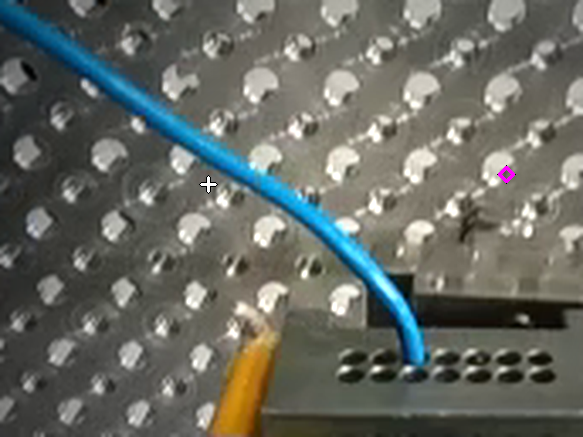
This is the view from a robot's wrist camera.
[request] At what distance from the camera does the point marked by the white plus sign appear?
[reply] 27.2 centimeters.
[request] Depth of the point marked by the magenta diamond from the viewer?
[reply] 25.7 centimeters.
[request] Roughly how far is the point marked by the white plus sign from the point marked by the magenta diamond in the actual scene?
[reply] 7.8 centimeters.
